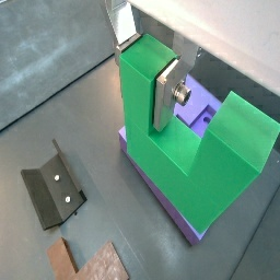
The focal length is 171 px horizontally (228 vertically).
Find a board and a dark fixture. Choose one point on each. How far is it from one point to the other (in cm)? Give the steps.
Board: pixel (202, 109), depth: about 41.2 cm
Dark fixture: pixel (55, 192), depth: about 37.7 cm
Gap in the image plane: about 37.0 cm
Depth gap = 41.2 - 37.7 = 3.5 cm
Straight-line distance = sqrt(gap in the image plane^2 + depth gap^2) = sqrt(37.0^2 + 3.5^2) = 37.2 cm
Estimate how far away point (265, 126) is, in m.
0.093
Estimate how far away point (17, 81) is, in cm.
45.7
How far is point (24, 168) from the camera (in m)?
0.408
